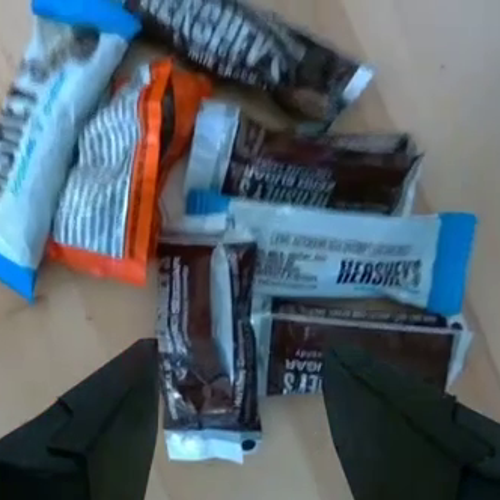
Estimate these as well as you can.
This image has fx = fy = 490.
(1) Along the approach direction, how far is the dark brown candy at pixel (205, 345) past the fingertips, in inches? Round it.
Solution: 1
